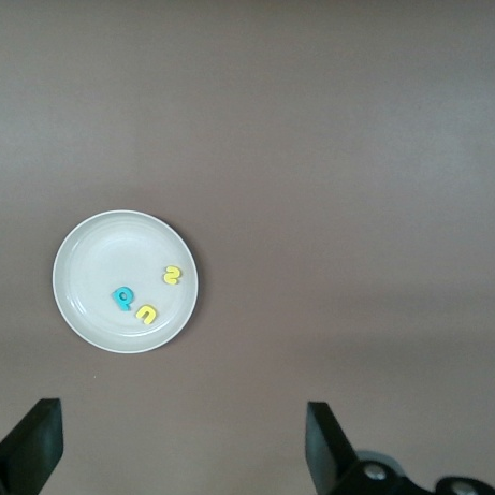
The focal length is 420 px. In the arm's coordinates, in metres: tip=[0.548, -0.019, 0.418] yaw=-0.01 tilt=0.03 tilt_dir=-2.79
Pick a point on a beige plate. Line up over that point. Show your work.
Beige plate: at (100, 247)
Spot straight below the gripper: (214, 263)
Error right in the picture: about -0.156 m
Error up in the picture: about 0.025 m
Picture right, in the arm's axes = (cos(yaw), sin(yaw)) = (cos(-0.01), sin(-0.01)) = (1.000, -0.010)
Picture up, in the arm's axes = (-sin(yaw), cos(yaw)) = (0.010, 1.000)
Move = error right * picture right + error up * picture up = -0.156 * (1.000, -0.010) + 0.025 * (0.010, 1.000) = (-0.156, 0.027) m
Goal = tip + move = (0.548, -0.019) + (-0.156, 0.027) = (0.392, 0.008) m
Distance to move = sqrt((-0.156)^2 + 0.027^2) = 0.158 m
Already lined up (within 0.02 m)? 0.158 >= 0.02, so no
